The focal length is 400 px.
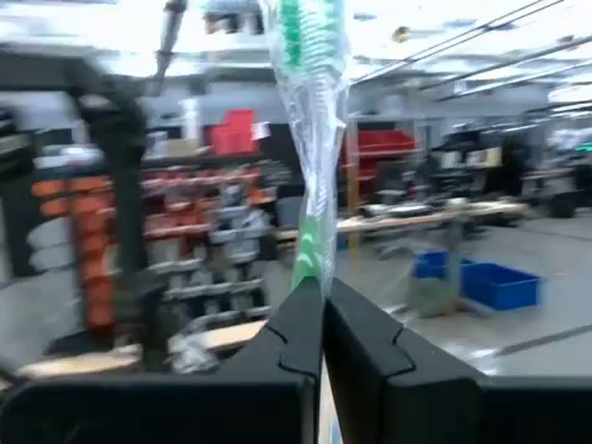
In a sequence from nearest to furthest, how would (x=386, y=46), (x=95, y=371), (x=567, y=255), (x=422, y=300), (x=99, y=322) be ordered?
(x=95, y=371) → (x=99, y=322) → (x=422, y=300) → (x=567, y=255) → (x=386, y=46)

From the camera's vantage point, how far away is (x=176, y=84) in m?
4.406

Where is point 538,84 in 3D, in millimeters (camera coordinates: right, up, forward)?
(3080, 1750, 5175)

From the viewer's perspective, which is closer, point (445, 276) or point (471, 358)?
point (471, 358)

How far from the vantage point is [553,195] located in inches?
205.78

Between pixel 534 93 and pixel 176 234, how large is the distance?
5054 mm

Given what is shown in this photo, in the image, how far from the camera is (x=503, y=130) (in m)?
5.122

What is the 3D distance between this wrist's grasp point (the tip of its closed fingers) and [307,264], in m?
0.011

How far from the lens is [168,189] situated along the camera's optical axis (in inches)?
84.74

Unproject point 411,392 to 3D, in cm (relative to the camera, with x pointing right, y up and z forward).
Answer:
(1.5, -2.2, 5.1)

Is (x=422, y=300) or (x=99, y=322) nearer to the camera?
(x=99, y=322)

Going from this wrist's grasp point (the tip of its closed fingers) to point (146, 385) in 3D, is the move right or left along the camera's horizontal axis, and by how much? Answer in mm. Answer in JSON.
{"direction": "left", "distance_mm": 19}

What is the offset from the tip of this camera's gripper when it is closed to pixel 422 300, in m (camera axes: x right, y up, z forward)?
(0.921, -0.558, 2.863)

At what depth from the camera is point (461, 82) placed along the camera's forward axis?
16.716 ft

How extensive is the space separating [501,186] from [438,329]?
3.128m

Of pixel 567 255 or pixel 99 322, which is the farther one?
pixel 567 255

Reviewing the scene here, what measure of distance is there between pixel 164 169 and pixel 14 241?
8.265 feet

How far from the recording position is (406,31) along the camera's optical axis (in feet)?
15.500

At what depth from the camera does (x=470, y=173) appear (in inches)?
192.24

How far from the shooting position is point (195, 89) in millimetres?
4472

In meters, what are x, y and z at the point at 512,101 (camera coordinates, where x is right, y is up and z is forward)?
(2.757, 1.534, 5.183)

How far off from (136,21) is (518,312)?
14.367 feet

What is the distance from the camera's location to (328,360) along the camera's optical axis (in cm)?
9.1

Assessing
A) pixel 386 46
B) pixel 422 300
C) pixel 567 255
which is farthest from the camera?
pixel 386 46

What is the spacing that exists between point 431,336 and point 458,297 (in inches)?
21.48

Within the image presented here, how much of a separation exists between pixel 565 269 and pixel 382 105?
2.718m

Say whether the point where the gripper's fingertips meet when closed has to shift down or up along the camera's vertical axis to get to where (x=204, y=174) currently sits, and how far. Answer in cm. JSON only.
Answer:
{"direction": "up", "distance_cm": 27.9}
